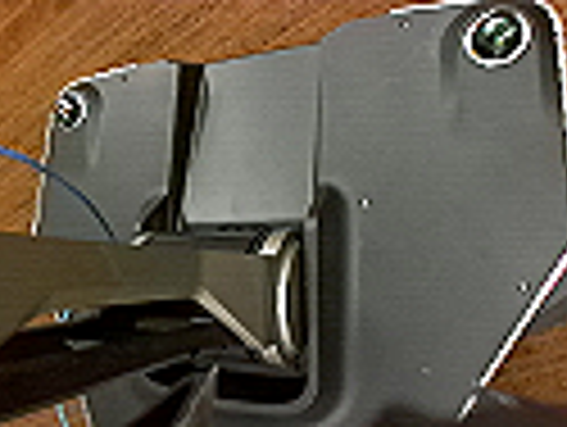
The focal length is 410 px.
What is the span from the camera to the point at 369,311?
1.277 feet

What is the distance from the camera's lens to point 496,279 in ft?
1.205

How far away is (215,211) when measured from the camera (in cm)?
50.8

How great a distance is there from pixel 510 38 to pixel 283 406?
402mm

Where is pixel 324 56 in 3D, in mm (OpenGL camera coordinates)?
(46, 176, -461)

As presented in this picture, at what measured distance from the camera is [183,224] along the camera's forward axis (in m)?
0.513

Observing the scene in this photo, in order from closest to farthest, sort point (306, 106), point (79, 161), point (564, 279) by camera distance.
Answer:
point (564, 279), point (306, 106), point (79, 161)

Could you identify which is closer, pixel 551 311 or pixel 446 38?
pixel 551 311

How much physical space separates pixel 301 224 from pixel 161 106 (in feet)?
0.812

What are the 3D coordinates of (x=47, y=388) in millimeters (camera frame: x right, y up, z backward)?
(-105, -78, -181)

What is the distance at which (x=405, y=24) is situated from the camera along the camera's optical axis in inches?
17.17

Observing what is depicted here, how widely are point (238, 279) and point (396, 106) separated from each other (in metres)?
0.250

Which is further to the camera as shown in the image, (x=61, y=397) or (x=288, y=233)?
(x=288, y=233)

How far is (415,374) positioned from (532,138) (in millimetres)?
240

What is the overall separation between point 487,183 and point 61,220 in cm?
53.0

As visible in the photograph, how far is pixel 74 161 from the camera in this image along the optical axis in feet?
1.870

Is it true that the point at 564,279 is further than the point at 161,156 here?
No

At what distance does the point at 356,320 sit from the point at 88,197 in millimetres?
384

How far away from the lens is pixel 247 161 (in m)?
0.510

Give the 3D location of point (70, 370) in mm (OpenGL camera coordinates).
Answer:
(-103, -76, -197)

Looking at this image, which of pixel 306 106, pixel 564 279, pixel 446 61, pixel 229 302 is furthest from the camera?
pixel 306 106

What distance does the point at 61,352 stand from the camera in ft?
0.708

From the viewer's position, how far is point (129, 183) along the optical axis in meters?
0.527
